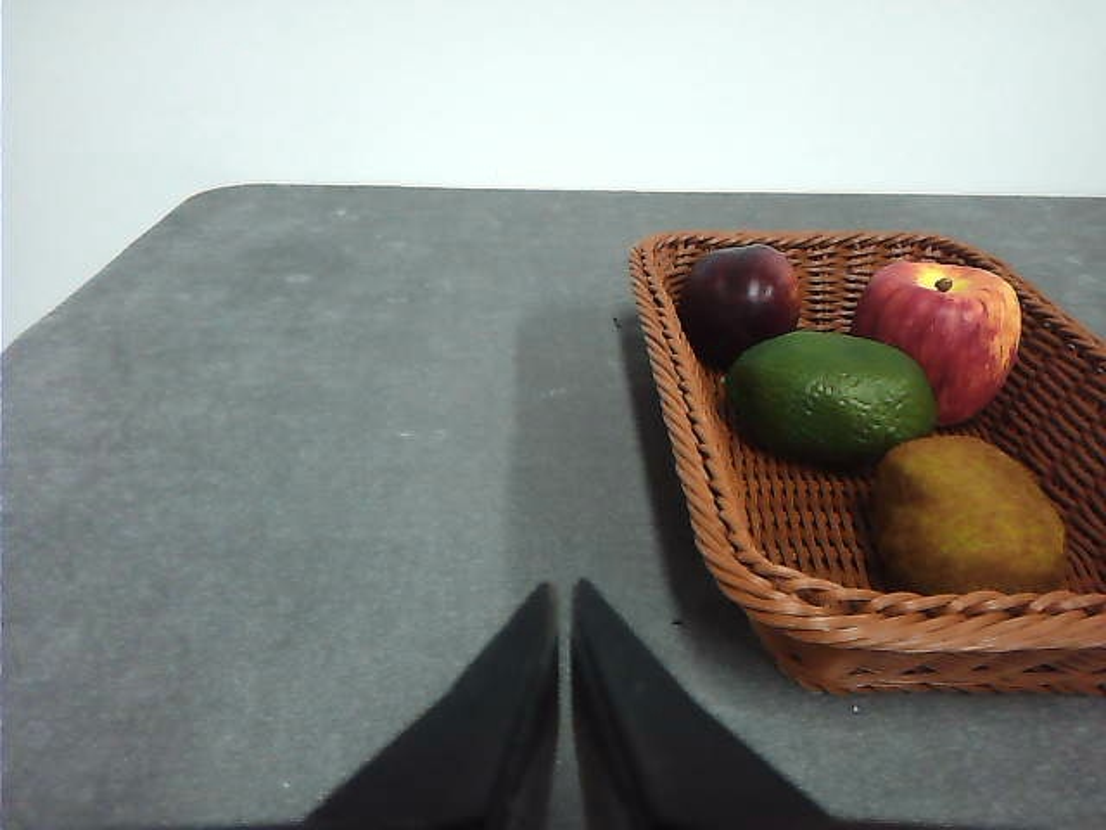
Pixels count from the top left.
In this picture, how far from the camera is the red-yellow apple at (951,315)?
33.5 centimeters.
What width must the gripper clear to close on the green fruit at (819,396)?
5.5 centimeters.
